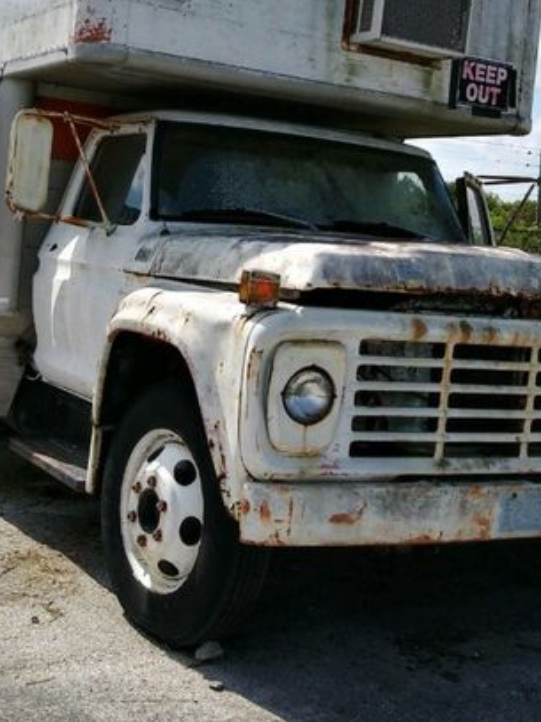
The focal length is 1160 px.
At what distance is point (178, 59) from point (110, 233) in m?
0.86

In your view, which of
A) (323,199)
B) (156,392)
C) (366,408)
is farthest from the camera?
(323,199)

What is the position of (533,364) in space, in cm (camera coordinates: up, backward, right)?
(-1, -413, 93)

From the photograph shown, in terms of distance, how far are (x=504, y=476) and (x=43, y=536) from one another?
8.85 ft

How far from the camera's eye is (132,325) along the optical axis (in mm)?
4505

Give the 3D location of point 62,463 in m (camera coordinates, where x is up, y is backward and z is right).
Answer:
(-0.47, -5.42, -0.96)

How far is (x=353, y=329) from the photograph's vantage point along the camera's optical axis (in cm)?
376

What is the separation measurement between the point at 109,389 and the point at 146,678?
123 cm

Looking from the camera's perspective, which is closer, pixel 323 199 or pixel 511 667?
pixel 511 667

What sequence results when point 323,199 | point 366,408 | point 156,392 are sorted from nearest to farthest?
1. point 366,408
2. point 156,392
3. point 323,199

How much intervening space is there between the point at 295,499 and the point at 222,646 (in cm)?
95

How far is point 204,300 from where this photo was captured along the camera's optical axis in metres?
4.18

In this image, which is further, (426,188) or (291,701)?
(426,188)

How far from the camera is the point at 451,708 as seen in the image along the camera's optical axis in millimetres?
4069

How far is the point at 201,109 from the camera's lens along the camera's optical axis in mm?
6030

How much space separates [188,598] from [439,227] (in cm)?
251

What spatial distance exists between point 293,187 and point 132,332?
4.25ft

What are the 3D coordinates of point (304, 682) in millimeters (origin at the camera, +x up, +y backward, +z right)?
(-1150, -4225, 121)

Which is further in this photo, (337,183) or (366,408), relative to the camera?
(337,183)

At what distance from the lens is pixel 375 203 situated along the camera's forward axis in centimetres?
570

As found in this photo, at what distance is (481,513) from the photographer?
4.00 metres

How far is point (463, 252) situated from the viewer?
4230mm

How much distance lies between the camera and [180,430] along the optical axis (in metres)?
4.34
